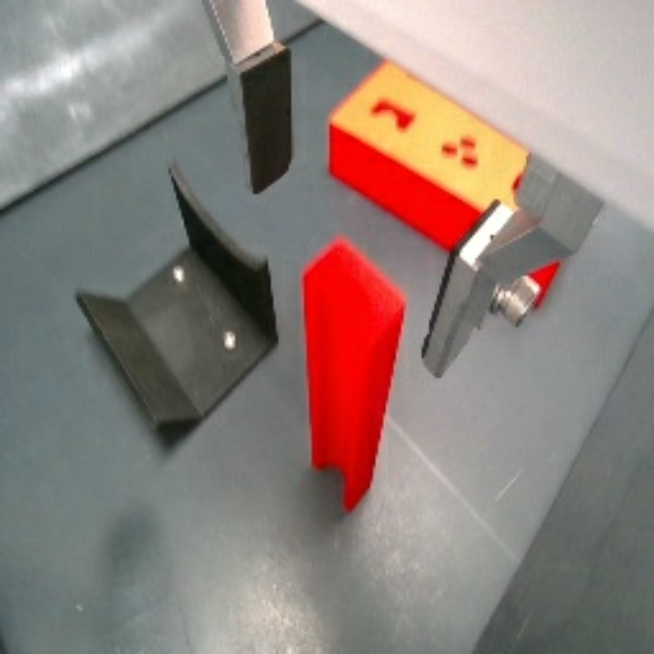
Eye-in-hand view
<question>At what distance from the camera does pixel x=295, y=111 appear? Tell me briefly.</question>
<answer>Maybe 19.1 inches.</answer>
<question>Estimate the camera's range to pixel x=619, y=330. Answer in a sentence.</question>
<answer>I'd say 13.2 inches.</answer>
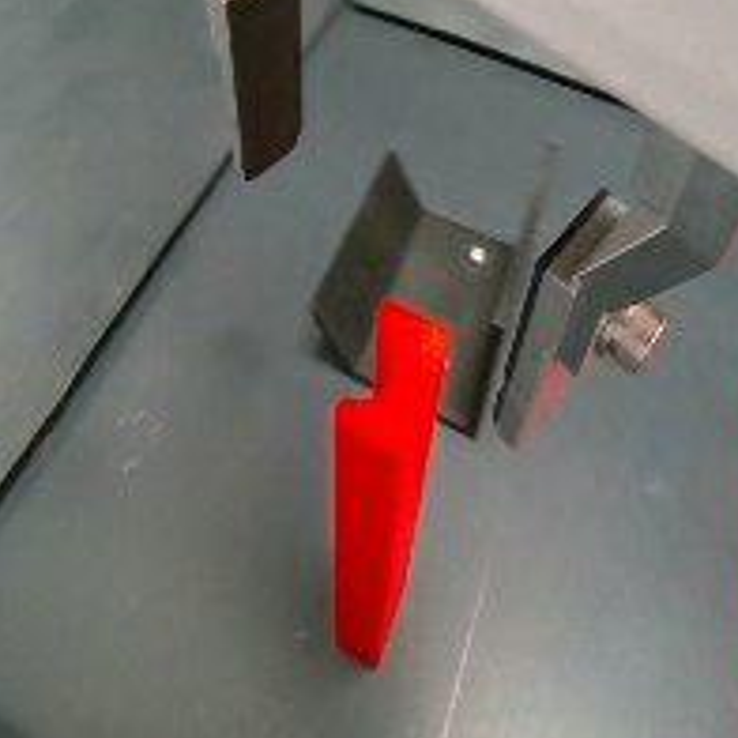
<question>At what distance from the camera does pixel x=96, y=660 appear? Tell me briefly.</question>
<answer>Maybe 10.9 inches.</answer>
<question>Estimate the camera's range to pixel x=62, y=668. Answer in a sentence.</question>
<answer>I'd say 10.8 inches.</answer>
